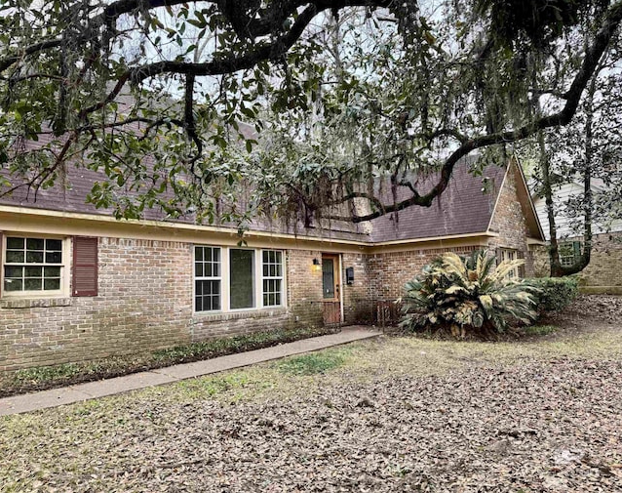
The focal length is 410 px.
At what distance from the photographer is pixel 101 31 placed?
2.81 meters

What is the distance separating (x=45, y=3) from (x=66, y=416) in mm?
4001

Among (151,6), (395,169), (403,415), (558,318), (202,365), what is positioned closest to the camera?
(151,6)

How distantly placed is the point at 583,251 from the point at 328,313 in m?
9.77

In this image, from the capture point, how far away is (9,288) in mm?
6579

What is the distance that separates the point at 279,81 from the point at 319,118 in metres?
0.76

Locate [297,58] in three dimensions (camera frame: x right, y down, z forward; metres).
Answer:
(-0.12, -1.78, 3.87)

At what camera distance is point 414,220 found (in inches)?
513

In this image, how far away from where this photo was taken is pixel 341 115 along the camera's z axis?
4.54 meters

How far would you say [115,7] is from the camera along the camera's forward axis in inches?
109

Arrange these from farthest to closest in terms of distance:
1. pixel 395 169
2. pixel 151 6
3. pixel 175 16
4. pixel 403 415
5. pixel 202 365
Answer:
pixel 202 365, pixel 395 169, pixel 403 415, pixel 175 16, pixel 151 6

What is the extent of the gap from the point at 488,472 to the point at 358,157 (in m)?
3.56

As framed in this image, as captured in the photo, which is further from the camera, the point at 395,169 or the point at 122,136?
the point at 395,169

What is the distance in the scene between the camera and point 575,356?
277 inches

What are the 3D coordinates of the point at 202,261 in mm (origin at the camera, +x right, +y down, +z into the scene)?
(-2440, 327, 9211)

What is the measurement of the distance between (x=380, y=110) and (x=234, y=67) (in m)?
2.03

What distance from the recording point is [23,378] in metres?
6.08

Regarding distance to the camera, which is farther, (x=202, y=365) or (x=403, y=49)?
(x=202, y=365)

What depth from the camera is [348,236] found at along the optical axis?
41.3 ft

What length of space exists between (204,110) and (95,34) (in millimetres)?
1490

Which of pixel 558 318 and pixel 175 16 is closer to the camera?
pixel 175 16

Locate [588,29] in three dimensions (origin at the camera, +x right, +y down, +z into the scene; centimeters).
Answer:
(232, -181, 343)

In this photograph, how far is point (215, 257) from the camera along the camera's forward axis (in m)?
9.48
